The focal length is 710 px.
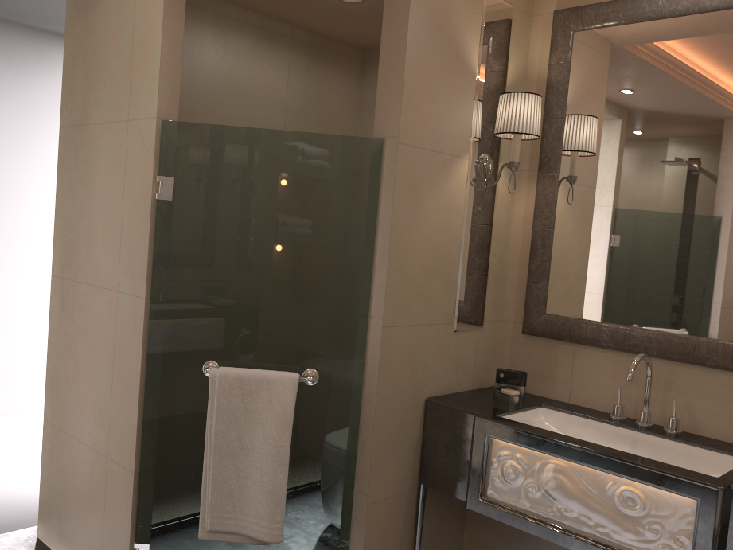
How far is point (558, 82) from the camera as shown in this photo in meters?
2.83

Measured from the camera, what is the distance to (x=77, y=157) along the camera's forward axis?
2.87 meters

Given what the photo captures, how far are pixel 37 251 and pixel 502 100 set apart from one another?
3.61 metres

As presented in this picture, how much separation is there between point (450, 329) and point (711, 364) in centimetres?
92

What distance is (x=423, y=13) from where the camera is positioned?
96.7 inches

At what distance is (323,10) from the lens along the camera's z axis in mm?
3369

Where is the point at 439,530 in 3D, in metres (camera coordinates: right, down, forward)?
(0.30, 1.03, 2.85)

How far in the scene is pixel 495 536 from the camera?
287 cm

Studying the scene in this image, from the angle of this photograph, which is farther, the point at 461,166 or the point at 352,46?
the point at 352,46

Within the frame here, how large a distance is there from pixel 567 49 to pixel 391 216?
1051 mm

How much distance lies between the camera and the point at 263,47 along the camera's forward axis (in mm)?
3524

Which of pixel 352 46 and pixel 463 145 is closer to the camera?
pixel 463 145

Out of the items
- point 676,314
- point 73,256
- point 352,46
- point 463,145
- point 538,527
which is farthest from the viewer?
point 352,46

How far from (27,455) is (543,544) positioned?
9.89 feet

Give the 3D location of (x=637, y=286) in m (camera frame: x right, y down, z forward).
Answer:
(1.00, 0.04, 2.62)

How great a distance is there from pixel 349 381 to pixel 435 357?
2894 millimetres

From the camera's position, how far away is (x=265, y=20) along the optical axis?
3516 mm

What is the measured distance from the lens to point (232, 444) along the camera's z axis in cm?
244

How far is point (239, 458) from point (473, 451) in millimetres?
819

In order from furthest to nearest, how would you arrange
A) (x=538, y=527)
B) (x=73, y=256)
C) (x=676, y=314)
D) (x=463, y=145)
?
(x=73, y=256) → (x=463, y=145) → (x=676, y=314) → (x=538, y=527)

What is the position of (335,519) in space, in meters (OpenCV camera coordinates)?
(-0.22, 1.74, 5.02)

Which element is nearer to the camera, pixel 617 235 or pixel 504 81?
pixel 617 235

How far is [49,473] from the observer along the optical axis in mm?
3017
